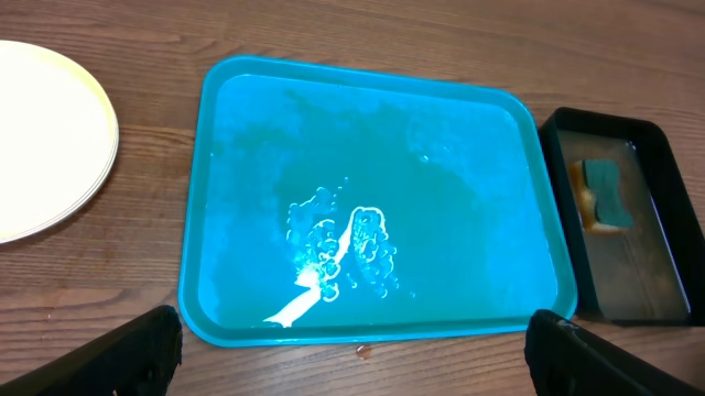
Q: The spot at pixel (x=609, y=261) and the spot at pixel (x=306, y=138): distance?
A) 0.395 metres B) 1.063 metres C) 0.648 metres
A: A)
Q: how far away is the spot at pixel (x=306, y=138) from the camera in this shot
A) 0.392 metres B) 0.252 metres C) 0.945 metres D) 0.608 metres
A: A)
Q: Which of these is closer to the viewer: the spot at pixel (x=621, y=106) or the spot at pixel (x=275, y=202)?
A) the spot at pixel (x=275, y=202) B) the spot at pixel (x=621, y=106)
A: A)
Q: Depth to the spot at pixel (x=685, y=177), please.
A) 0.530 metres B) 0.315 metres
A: A)
